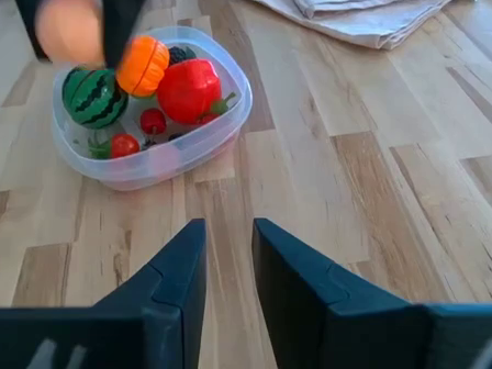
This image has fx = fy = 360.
distance camera to the striped melon (centimetres): 30.1
the red apple - width (centimetres): 5.6
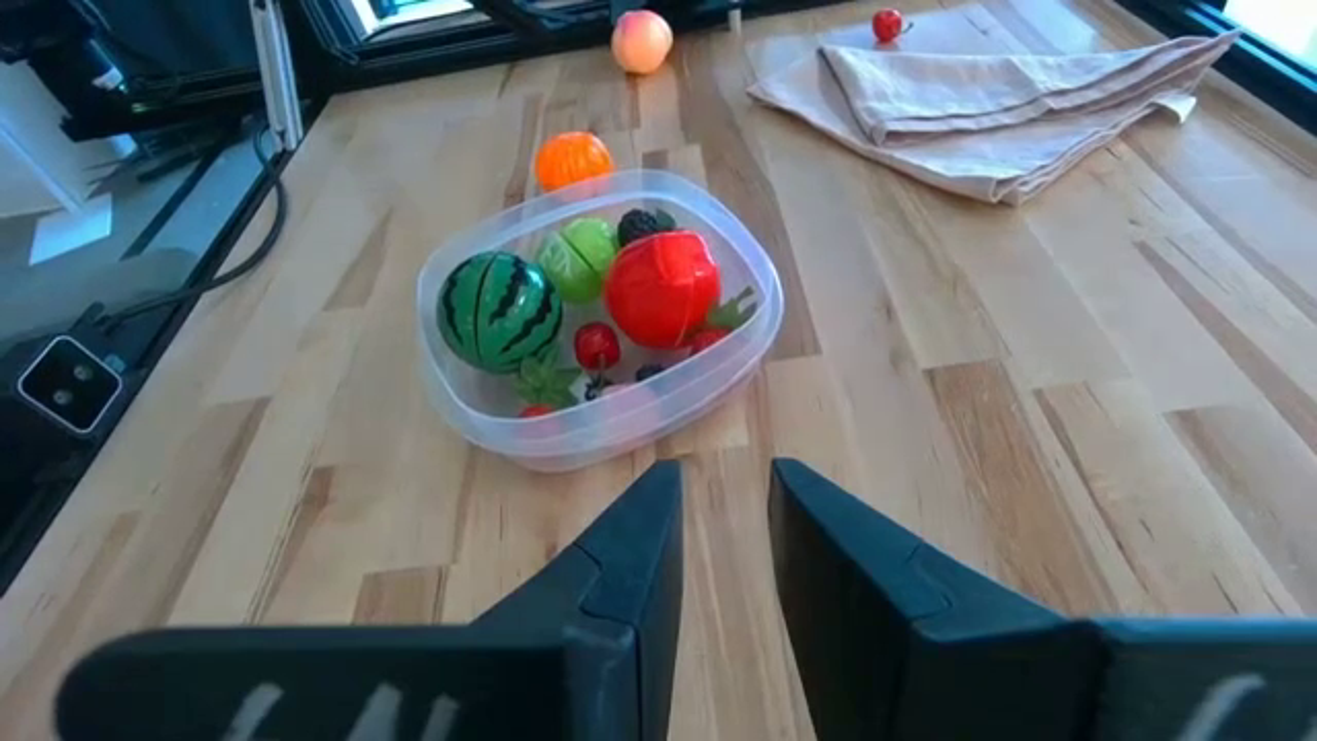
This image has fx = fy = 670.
distance camera to the red apple seen at x=663, y=285 (centimetres): 30.4
the green apple seen at x=581, y=258 - width (centimetres): 3.5
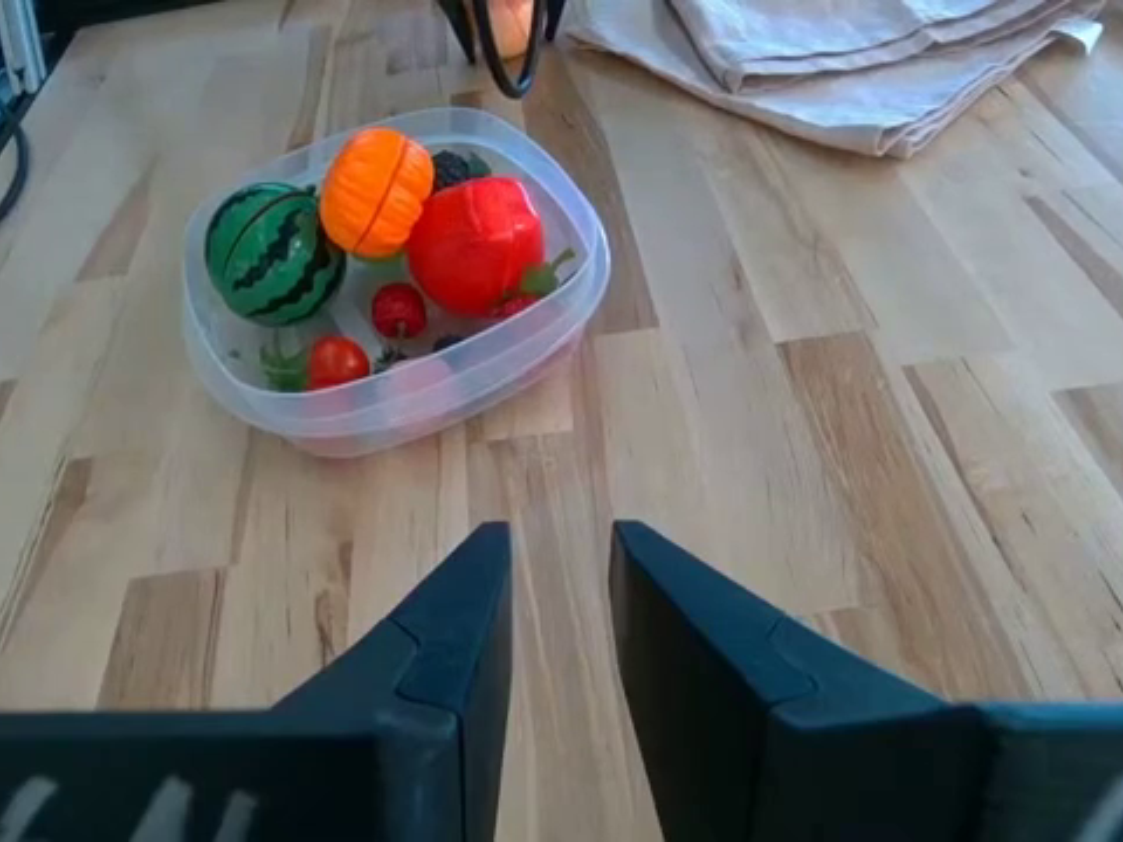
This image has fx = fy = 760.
distance camera to the red apple (centimetres): 29.2
the striped melon - width (centimetres): 5.0
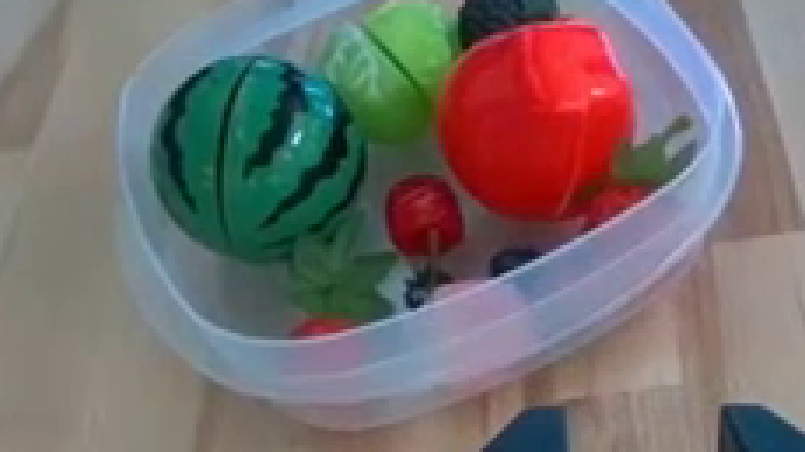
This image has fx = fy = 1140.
distance camera to the striped dark-green melon (centimetres): 30.4
the striped dark-green melon - width (centimetres): 5.6
